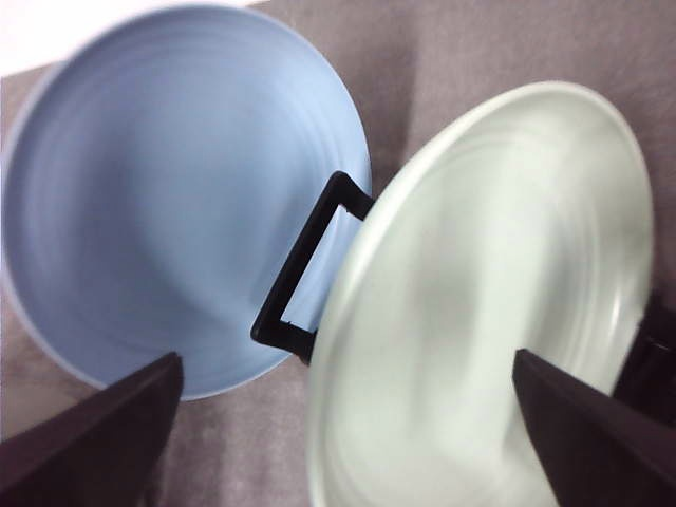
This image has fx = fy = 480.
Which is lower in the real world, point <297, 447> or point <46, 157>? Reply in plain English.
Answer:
Of point <297, 447> and point <46, 157>, point <297, 447> is lower.
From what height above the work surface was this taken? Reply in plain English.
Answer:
The camera is 300mm above the work surface.
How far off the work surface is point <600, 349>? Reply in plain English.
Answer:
Point <600, 349> is 52mm above the work surface.
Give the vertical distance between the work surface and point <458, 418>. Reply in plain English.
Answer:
Point <458, 418> is 88mm above the work surface.
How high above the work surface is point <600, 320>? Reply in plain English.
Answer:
Point <600, 320> is 53mm above the work surface.
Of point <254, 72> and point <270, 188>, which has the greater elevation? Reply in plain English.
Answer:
Of point <254, 72> and point <270, 188>, point <254, 72> is higher.
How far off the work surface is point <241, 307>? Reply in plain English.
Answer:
Measured up from the work surface, point <241, 307> is at 53mm.
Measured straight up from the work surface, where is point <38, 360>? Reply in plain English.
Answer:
Relative to the work surface, the height of point <38, 360> is 0mm.
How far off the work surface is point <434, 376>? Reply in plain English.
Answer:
Relative to the work surface, the height of point <434, 376> is 110mm.
